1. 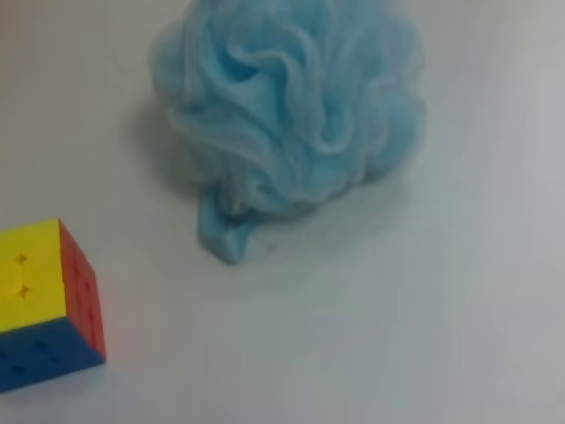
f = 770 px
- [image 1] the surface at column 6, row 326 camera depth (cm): 27
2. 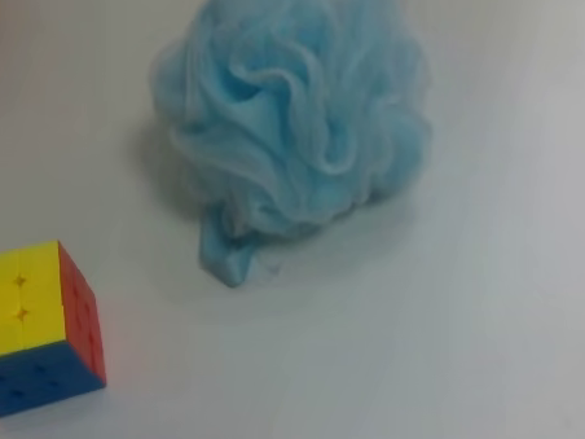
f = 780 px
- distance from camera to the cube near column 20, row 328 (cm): 30
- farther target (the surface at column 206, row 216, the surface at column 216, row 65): surface at column 206, row 216
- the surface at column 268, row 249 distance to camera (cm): 38
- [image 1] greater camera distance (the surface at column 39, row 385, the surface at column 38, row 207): surface at column 38, row 207
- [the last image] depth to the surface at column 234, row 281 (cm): 37
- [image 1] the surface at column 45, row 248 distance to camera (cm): 29
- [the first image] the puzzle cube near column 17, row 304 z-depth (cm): 28
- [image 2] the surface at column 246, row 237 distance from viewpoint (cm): 38
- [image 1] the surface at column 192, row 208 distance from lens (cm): 35
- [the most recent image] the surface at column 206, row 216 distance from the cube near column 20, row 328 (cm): 11
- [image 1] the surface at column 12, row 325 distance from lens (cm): 27
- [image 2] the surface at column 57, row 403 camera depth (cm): 34
